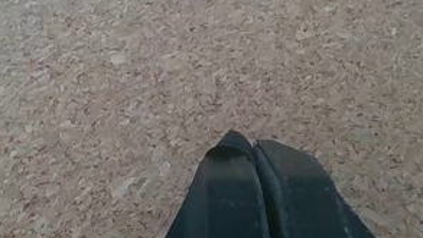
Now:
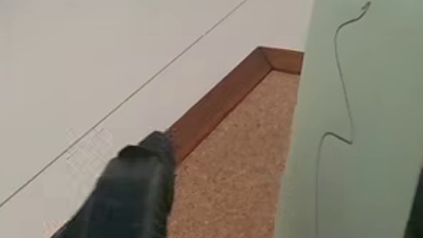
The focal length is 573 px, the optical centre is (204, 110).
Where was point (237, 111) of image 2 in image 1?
out of view
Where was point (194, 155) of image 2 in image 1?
out of view
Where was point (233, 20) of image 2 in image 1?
out of view
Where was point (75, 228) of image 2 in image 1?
on the gripper
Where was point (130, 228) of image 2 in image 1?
on the gripper
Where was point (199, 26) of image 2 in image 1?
out of view
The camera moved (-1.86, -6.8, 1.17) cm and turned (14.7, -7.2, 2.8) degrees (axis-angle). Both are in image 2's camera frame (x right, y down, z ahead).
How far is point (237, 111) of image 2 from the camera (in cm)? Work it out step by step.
Match in image 1: out of view, so can't triangulate
Estimated depth ≈ 26.1 cm
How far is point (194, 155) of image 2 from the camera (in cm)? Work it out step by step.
Match in image 1: out of view, so can't triangulate
Estimated depth ≈ 23.9 cm
